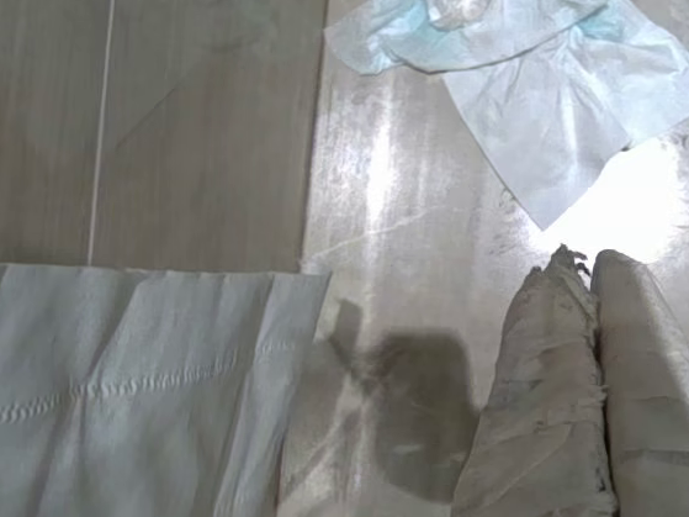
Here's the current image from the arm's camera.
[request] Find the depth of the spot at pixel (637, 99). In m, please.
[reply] Its depth is about 0.561 metres.
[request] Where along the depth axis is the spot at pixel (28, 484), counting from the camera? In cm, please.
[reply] It's roughly 14.7 centimetres from the lens.
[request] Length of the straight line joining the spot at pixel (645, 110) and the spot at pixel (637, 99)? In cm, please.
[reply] Estimated: 1.0 centimetres.
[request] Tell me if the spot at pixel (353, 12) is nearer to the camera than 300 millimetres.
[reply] no
